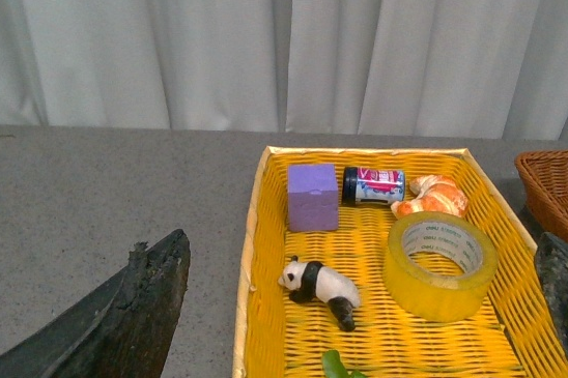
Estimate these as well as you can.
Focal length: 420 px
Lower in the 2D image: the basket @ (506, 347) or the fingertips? the basket @ (506, 347)
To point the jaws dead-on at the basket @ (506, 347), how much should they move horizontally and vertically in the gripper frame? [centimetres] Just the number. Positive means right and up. [+16.3, -26.8]
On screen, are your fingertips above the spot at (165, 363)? yes
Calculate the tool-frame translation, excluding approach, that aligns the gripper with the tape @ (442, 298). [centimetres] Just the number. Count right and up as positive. [+10.3, -22.9]
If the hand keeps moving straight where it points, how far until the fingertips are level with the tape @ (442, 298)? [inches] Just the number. 7.6
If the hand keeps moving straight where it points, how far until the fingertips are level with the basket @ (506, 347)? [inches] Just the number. 6.7
